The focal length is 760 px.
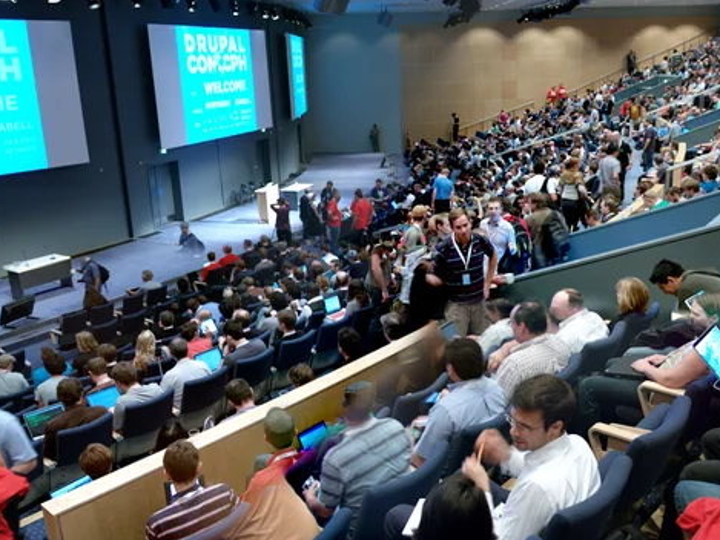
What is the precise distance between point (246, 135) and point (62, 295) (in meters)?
8.95

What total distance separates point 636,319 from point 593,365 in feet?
1.50

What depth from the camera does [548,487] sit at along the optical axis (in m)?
2.40

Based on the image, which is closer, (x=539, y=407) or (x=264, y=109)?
(x=539, y=407)

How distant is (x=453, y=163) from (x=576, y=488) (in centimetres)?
1779

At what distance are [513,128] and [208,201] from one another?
10273mm

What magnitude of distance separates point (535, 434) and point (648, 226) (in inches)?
200

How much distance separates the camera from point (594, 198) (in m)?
10.9

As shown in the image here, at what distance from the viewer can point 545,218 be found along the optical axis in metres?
7.50

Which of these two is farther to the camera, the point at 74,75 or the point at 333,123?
the point at 333,123

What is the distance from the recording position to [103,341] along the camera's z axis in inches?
362

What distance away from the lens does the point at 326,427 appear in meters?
4.28

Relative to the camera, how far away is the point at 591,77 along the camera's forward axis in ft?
98.3

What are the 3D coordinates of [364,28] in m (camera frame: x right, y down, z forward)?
(0.24, -8.93, 28.15)

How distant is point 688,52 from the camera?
28.7m

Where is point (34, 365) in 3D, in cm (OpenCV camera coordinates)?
(-439, 131, 1047)

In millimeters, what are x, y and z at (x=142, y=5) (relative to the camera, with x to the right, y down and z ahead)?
(-4550, -5577, 16300)

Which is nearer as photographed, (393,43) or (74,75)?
(74,75)

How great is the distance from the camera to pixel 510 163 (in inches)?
662

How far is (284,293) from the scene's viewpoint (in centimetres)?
773

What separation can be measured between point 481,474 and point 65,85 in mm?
13790

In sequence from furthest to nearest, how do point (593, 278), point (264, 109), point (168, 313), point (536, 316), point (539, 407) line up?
point (264, 109), point (168, 313), point (593, 278), point (536, 316), point (539, 407)

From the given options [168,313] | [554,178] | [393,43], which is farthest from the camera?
[393,43]
